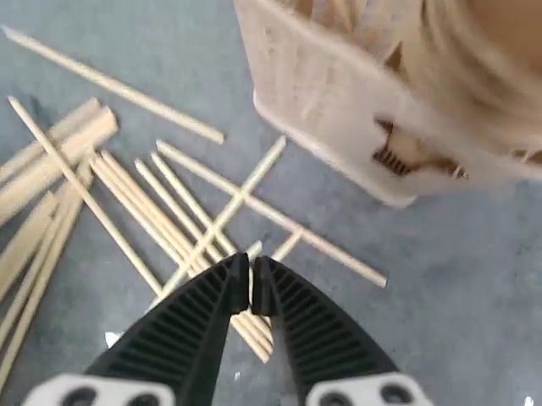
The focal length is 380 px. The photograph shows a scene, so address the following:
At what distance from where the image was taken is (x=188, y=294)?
0.350 feet

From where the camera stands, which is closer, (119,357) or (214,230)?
(119,357)

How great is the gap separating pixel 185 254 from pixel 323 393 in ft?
0.707

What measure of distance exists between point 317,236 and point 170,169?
0.119 m

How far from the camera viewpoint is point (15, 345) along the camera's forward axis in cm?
27.1

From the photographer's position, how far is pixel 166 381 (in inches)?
3.11

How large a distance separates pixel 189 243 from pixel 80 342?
104 mm

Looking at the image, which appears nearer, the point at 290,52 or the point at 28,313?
the point at 290,52

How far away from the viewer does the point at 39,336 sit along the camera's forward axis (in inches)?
10.79

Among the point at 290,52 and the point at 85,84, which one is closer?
the point at 290,52

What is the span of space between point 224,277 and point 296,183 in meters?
0.168

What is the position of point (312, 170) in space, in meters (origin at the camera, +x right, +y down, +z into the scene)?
(0.024, -0.025, 0.283)

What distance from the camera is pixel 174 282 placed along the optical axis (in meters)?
0.272

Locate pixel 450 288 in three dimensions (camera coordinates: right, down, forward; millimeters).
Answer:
(122, 61, 274)

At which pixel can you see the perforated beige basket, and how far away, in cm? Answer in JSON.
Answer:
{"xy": [322, 94], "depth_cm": 18.0}

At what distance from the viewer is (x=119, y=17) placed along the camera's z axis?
0.976ft

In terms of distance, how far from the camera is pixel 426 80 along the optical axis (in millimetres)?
122

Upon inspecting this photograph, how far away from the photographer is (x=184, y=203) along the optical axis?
0.923ft
